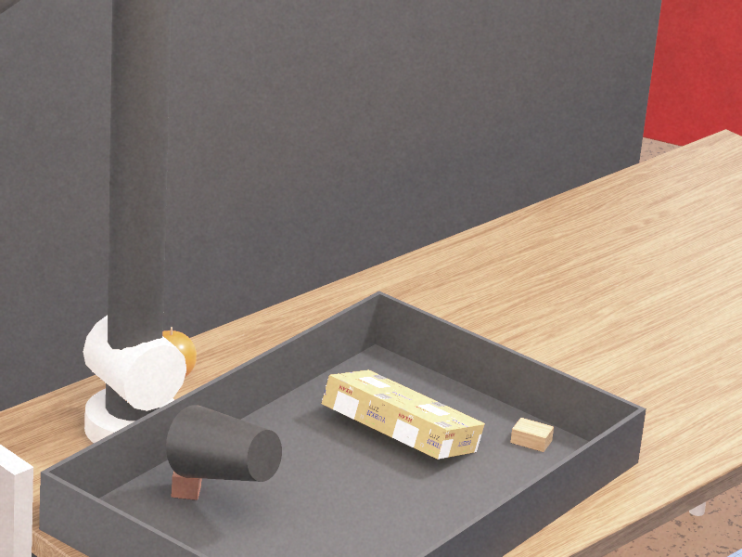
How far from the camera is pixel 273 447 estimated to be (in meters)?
2.883

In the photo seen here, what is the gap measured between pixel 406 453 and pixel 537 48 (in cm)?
95.9

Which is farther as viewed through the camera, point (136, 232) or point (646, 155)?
point (646, 155)

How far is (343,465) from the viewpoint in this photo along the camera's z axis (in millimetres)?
3054

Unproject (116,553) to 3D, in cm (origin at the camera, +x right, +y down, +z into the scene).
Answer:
(-27.4, 29.6, 282.3)

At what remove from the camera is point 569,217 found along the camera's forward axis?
3684 mm

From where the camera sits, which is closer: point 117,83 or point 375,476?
point 117,83

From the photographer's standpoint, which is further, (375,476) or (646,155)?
(646,155)

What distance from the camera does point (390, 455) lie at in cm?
308.2

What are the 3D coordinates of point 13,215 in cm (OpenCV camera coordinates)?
(-44.0, -7.7, 322.6)

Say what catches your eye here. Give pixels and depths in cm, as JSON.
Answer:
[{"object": "box", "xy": [402, 414], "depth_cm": 305.9}]

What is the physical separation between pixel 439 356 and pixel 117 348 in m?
0.450

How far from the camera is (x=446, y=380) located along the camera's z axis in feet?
10.657

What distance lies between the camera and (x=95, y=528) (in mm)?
2832

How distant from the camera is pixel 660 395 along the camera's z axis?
128.46 inches

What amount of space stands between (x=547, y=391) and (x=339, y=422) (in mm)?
254

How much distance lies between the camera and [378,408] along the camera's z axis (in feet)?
10.097

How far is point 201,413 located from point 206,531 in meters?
0.131
